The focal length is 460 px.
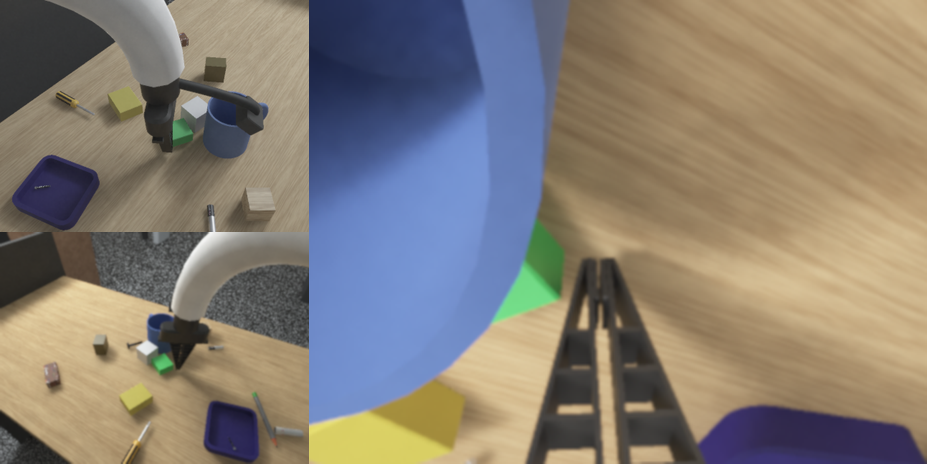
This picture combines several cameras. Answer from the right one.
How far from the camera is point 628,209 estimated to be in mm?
140

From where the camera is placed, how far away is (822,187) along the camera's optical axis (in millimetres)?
137

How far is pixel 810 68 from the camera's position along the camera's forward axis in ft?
0.365

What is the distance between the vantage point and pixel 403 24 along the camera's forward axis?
0.310 feet

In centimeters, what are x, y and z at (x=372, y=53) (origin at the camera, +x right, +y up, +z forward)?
(-5.7, 4.1, 9.9)

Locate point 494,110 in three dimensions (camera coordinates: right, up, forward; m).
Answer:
(-0.006, 0.006, 0.023)

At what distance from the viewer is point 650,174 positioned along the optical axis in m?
0.131

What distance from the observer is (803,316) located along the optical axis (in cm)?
18.0

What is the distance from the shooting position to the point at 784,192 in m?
0.138

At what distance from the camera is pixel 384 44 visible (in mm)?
97

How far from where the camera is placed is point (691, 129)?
12.2 cm
